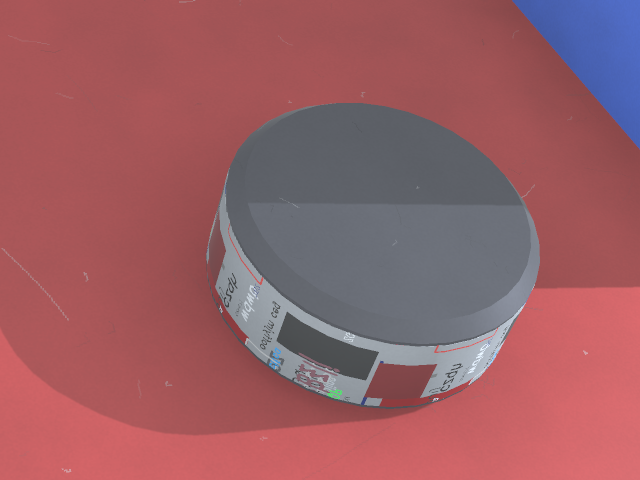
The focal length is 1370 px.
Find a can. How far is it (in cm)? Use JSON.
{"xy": [370, 254], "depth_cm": 34.1}
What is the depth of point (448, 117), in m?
0.442
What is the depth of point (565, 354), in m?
0.384
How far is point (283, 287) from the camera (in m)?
0.331
